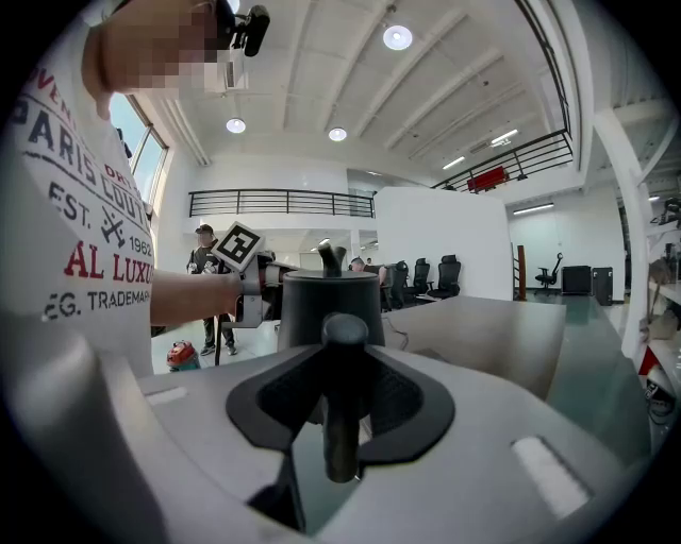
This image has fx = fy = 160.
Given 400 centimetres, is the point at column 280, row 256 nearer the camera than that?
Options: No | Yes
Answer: No
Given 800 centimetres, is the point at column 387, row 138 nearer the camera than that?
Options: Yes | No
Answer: Yes
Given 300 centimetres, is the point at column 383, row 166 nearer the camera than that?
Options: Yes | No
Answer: No
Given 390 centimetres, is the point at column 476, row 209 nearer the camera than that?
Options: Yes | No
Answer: Yes
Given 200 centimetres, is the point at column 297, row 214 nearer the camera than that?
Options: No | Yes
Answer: No
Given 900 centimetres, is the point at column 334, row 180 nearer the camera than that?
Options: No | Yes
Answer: Yes
